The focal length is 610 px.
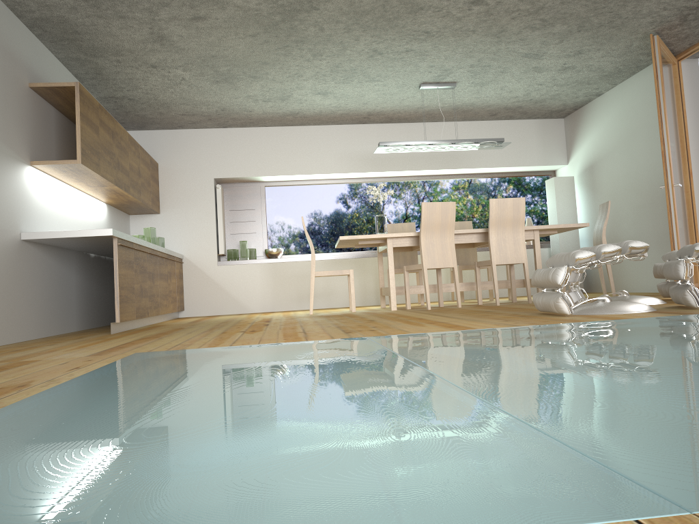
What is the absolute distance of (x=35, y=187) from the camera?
15.7ft

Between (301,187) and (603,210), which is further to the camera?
(301,187)

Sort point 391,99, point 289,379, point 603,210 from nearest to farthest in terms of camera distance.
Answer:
1. point 289,379
2. point 603,210
3. point 391,99

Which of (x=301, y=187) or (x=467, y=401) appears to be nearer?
(x=467, y=401)

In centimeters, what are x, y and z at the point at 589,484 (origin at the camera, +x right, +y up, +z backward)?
(28, -28, -71)

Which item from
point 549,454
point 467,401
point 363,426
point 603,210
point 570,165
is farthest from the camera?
point 570,165

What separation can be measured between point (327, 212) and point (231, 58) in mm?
3217

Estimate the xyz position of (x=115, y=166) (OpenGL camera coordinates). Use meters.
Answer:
(-2.22, 0.73, -5.74)

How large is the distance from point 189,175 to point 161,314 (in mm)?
2087

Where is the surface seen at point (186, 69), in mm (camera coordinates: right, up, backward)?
(-1574, 1689, -5850)

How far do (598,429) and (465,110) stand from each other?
7.27 meters

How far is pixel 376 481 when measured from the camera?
767mm

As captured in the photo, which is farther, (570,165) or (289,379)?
(570,165)

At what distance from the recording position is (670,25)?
5.49m

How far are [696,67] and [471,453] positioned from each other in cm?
689

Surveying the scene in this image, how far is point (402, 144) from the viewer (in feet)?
21.5

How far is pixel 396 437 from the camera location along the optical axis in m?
0.99

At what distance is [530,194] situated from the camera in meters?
8.83

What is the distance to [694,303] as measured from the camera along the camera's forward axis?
139 inches

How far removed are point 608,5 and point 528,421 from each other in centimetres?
494

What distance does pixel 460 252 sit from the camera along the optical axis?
7.63 meters

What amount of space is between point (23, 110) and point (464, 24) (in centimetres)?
364

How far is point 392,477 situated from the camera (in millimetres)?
780
